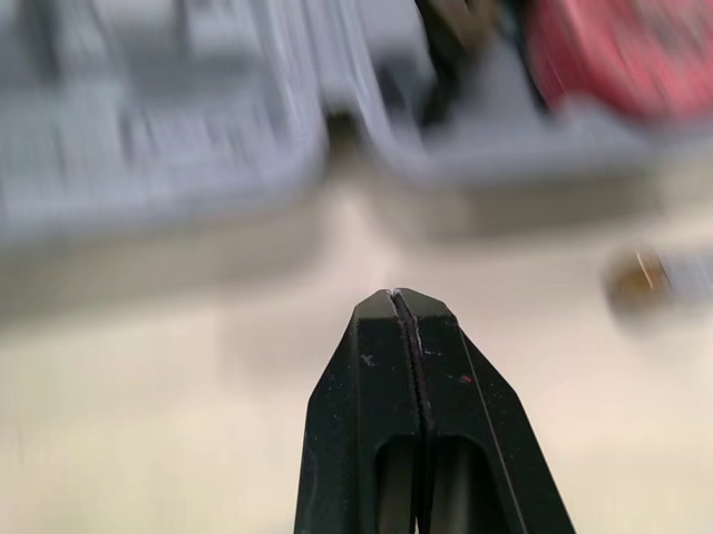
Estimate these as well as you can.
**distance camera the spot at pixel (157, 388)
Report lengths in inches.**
3.5

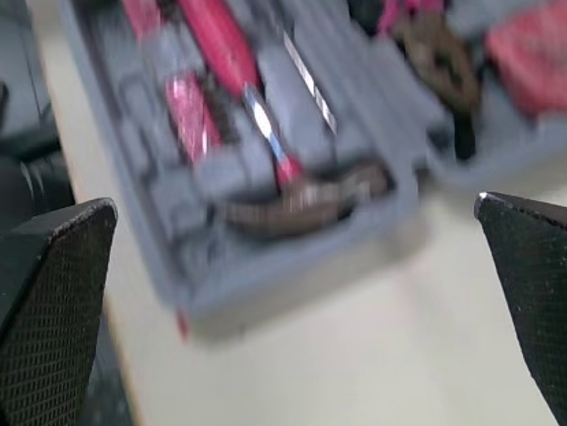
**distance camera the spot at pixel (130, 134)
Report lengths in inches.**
9.9

